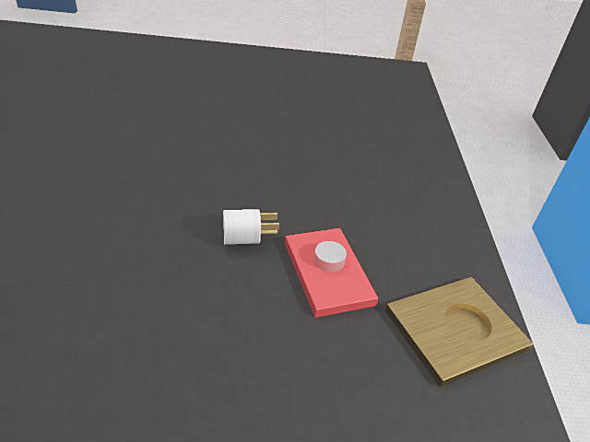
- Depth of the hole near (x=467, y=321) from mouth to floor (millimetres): 6 millimetres
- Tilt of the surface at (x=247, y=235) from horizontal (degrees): 88 degrees
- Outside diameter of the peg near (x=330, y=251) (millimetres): 25 millimetres
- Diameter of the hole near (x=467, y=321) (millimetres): 34 millimetres
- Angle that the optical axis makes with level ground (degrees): 41 degrees
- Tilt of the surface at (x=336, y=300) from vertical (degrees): 89 degrees
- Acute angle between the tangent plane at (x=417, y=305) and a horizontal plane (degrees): 0 degrees
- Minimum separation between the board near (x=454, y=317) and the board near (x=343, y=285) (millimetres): 7 millimetres
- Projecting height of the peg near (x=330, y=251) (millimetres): 10 millimetres
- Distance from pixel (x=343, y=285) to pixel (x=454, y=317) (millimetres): 85 millimetres
